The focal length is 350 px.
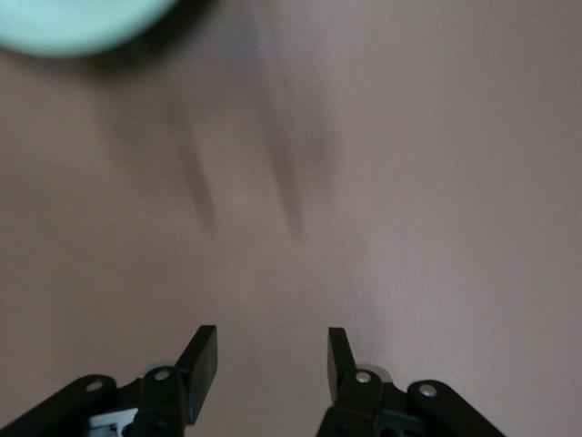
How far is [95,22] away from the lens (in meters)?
0.202

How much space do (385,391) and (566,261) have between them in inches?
7.66

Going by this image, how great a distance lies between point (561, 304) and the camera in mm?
239

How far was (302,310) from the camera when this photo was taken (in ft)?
0.825

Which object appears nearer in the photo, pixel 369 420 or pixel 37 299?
pixel 369 420

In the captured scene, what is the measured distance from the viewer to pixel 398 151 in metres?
0.219

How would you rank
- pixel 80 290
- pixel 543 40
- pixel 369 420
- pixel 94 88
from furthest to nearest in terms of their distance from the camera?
1. pixel 80 290
2. pixel 94 88
3. pixel 543 40
4. pixel 369 420

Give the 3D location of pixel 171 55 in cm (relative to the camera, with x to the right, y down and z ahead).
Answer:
(-7.4, -10.1, 21.1)

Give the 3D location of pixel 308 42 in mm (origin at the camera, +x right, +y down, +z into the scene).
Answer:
(9, -106, 206)

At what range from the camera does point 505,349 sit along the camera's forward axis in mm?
250

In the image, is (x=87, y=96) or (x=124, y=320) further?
(x=124, y=320)

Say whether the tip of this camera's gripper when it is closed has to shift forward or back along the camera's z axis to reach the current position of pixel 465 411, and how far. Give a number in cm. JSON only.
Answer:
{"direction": "back", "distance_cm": 6.6}

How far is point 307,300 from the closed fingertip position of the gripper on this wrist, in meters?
0.088

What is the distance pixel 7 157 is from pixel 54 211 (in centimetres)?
4.5

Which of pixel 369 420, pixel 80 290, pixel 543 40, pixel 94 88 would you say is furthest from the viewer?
pixel 80 290

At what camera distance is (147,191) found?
0.769ft

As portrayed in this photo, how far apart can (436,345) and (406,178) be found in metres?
0.124

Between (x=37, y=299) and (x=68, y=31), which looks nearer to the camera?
(x=68, y=31)

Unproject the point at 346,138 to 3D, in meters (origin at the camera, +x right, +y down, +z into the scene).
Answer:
(0.032, -0.052, 0.219)

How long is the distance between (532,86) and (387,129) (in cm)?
8.6

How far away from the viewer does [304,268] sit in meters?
0.243

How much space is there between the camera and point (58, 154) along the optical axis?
231mm

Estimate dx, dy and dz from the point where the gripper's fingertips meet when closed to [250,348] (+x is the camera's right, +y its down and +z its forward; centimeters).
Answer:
(-2.2, 3.1, 9.8)

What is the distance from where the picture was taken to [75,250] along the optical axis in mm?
249

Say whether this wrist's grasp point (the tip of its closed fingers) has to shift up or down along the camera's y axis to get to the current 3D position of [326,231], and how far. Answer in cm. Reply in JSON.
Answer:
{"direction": "up", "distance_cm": 5.6}

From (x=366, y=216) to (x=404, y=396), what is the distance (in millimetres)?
134

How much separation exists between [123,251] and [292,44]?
17.8cm
